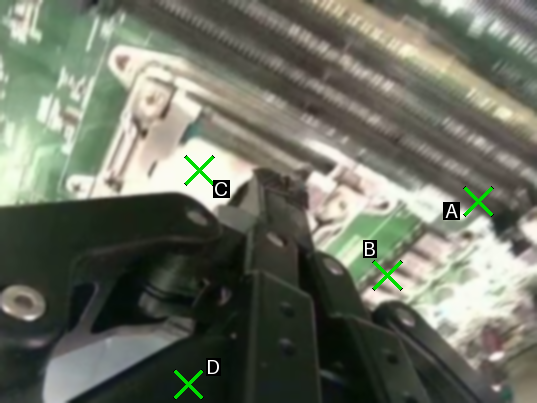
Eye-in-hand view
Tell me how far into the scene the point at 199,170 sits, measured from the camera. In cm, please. 17.0 cm
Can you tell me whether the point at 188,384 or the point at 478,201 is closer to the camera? the point at 188,384
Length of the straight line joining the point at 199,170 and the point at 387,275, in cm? 7.7 cm
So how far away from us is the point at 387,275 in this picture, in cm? 18.8 cm
